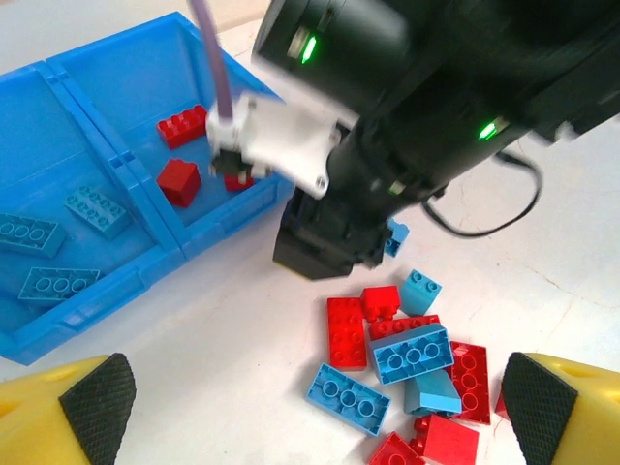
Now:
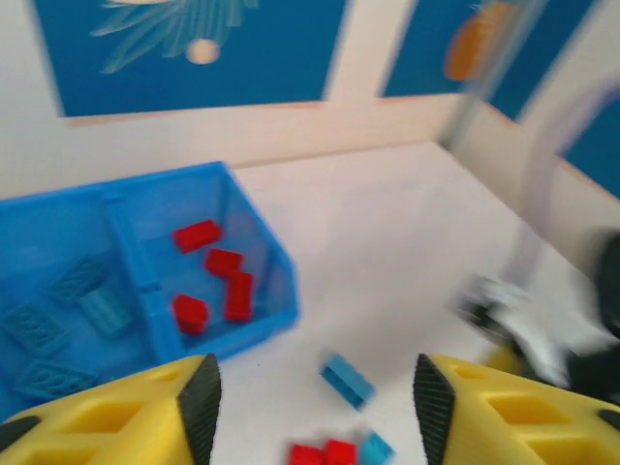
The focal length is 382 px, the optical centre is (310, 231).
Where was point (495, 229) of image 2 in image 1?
hidden
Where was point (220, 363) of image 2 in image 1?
[232, 238]
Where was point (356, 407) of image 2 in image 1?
[392, 253]
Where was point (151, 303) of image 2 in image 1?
[128, 175]
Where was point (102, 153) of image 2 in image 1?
[41, 42]
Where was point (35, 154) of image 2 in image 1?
out of view
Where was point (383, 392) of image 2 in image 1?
[416, 235]
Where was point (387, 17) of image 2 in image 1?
out of view
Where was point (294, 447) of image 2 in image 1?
[328, 301]
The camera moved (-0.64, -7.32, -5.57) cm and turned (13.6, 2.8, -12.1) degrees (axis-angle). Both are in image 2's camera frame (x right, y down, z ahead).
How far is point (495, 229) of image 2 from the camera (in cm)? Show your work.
In image 1: hidden, so can't triangulate
Depth: about 75.2 cm
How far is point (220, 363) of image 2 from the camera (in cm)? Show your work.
In image 1: (232, 238)
Lens distortion: small
Without the rotation = (232, 238) rotated by (-13.6, -2.8, 12.1) degrees = (200, 311)
Shift in y = 311 - 363 = -52 px
Pixels from centre = 311 - 231 = 80 px
Depth = (focal length * move down - pixels from centre * move ahead) / shift = (382 * (-7.32) - 80 * (-5.57)) / (-52) = (-2796.24 - (-445.6)) / (-52) = -2350.64 / (-52) = 45.2 cm
